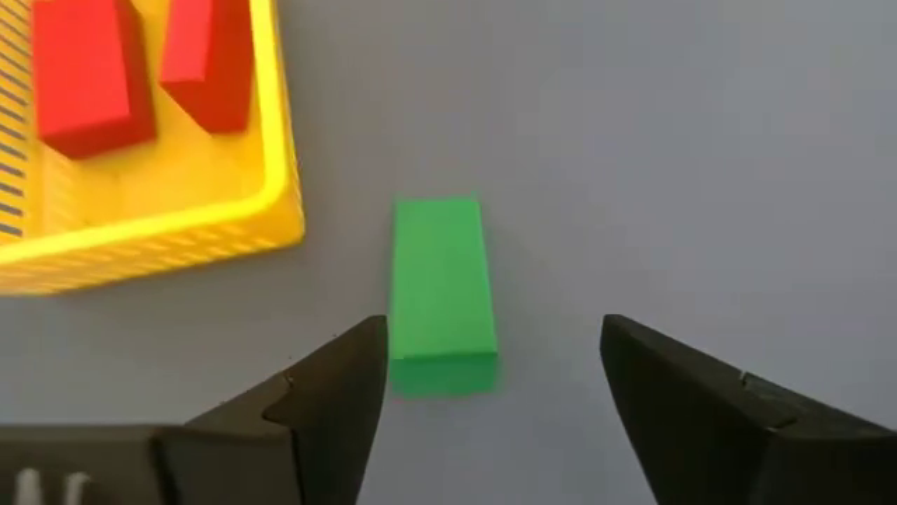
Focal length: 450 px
In the gripper's own frame, what is the left/right and up/down move toward the yellow tray at (154, 230)? Reply in plain English. Answer: About 7.7 centimeters left and 2.6 centimeters up.
How much distance separates the camera from the green block at (442, 292)? Reply in plain English. Answer: It's roughly 13.1 centimeters from the lens.
Tell me whether the green block at (442, 292) is left or right of the end effector. Reply in plain English. Answer: From what I can see, left.
